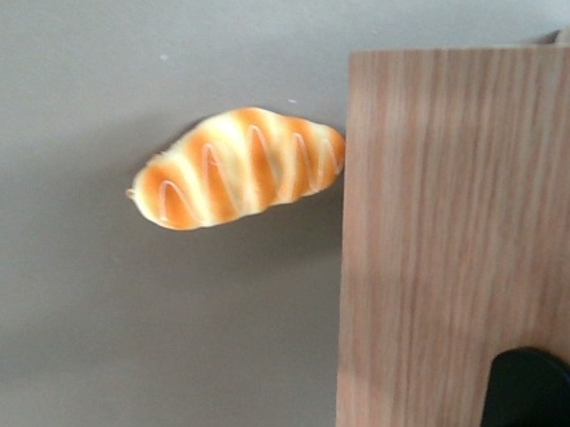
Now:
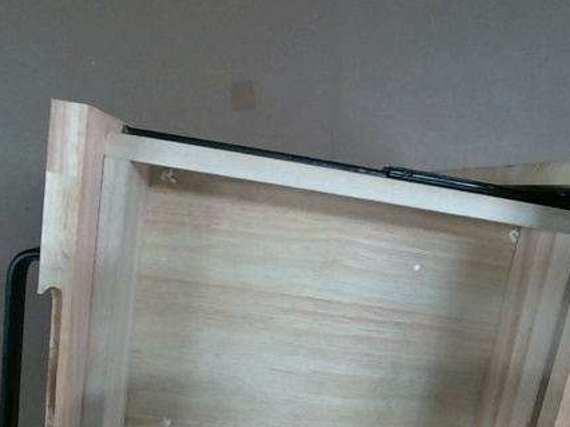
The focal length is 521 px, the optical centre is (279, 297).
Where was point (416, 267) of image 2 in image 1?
out of view
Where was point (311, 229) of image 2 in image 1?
out of view
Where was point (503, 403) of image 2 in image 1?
out of view
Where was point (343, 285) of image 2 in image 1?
out of view
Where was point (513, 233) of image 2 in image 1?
out of view
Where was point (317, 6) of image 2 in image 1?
out of view
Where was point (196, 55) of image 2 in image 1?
out of view
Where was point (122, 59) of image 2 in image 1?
out of view
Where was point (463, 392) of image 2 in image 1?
out of view
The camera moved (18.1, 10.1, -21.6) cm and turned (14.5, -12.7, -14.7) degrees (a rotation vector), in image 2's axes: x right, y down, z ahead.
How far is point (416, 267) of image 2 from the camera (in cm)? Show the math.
Match in image 1: out of view, so can't triangulate
Depth: about 37.4 cm
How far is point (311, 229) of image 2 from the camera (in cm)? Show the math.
Match in image 1: out of view, so can't triangulate
Depth: about 36.3 cm
